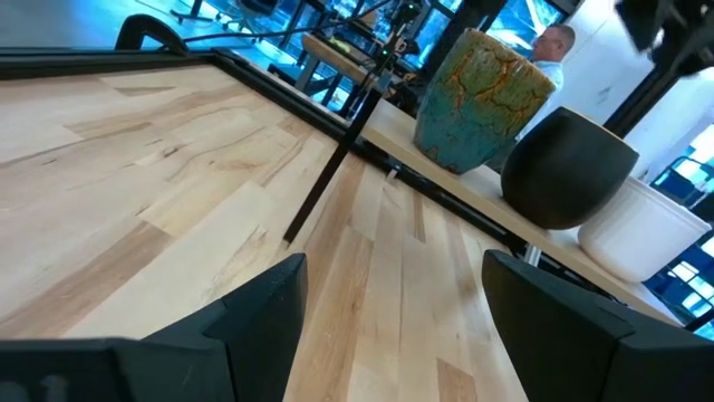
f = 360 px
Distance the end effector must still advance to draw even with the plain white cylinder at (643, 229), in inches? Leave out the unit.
9.6
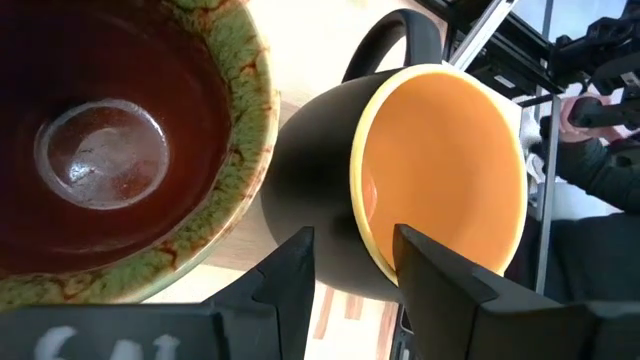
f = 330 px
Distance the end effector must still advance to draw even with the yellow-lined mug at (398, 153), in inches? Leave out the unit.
3.6
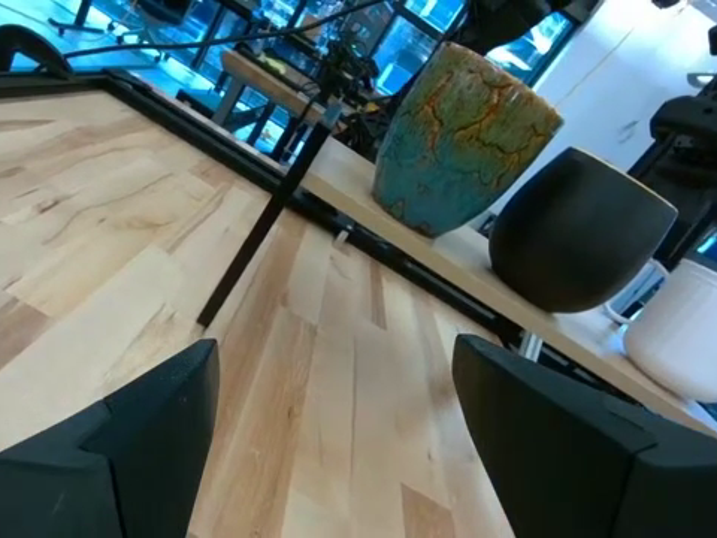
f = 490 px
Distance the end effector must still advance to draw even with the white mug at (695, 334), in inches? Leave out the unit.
9.1
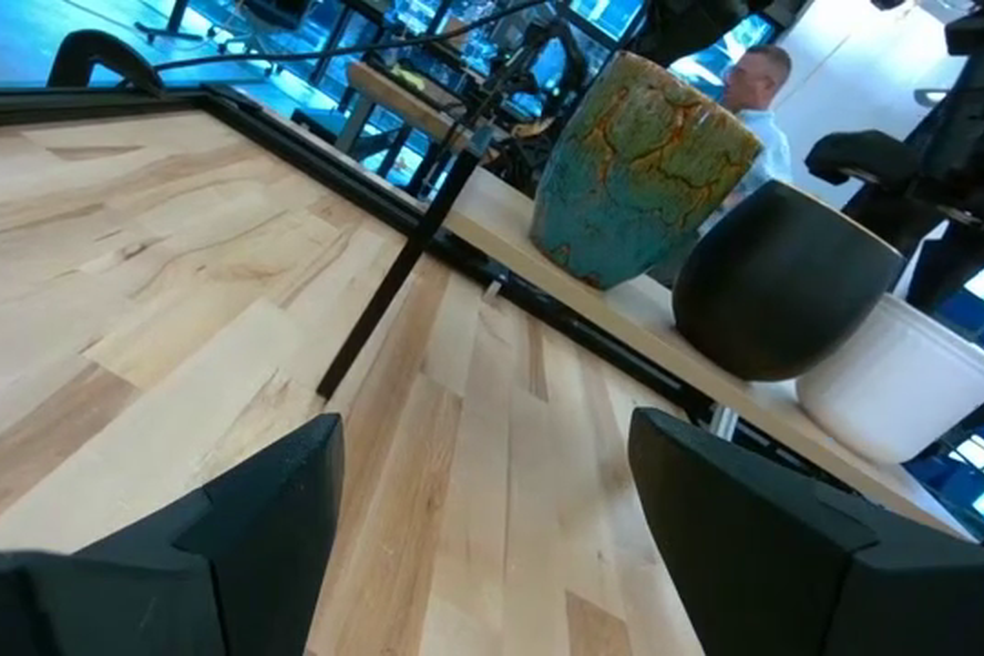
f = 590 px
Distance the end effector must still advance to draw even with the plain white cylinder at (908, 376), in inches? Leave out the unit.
9.4
